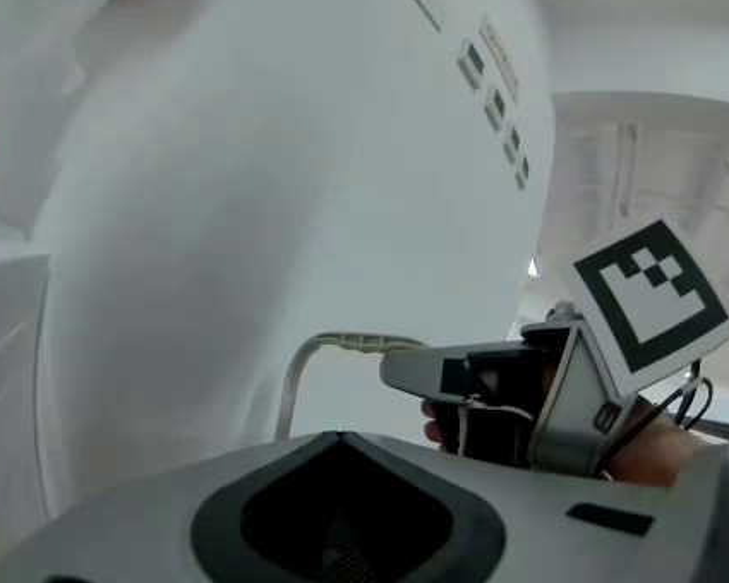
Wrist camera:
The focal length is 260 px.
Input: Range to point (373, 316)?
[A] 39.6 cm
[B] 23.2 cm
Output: [A] 39.6 cm
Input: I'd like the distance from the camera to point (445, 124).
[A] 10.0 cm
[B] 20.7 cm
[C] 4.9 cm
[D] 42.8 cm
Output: [D] 42.8 cm
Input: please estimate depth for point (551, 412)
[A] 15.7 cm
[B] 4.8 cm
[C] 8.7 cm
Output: [C] 8.7 cm
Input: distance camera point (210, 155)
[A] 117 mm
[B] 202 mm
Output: [B] 202 mm
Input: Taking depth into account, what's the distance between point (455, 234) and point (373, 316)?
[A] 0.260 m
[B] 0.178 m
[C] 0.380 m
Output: [A] 0.260 m
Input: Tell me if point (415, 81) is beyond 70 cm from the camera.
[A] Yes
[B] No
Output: [B] No
